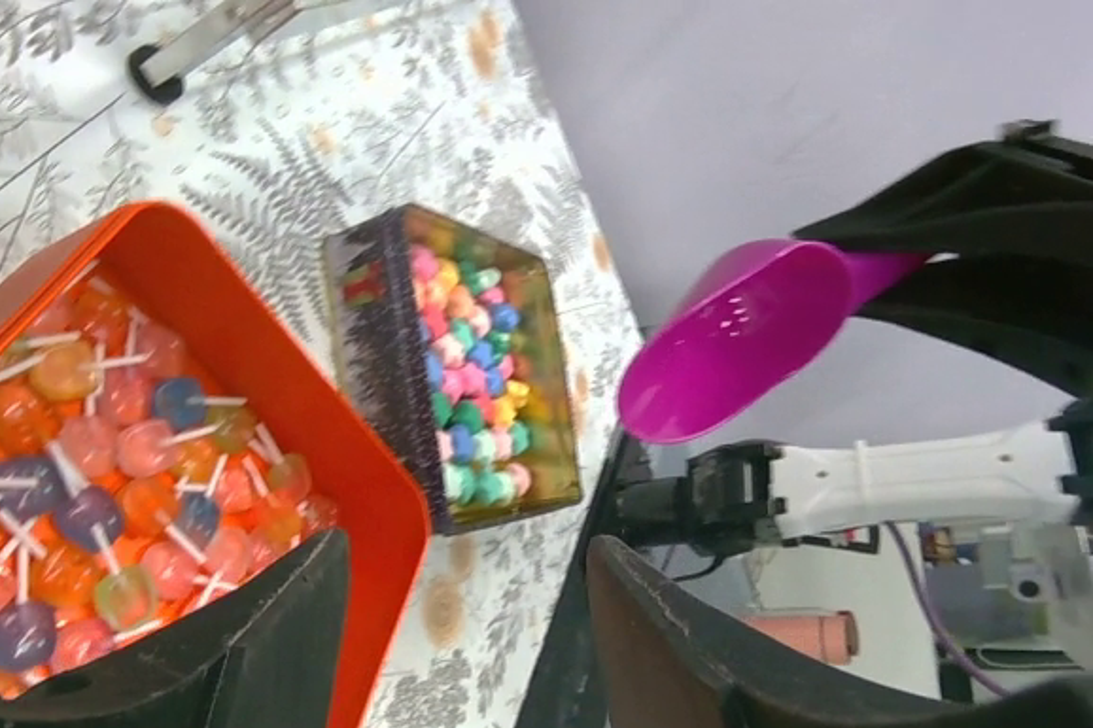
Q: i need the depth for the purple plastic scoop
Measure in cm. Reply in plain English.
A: Maybe 28 cm.
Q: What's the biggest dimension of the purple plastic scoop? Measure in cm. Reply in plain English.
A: Looks like 10 cm.
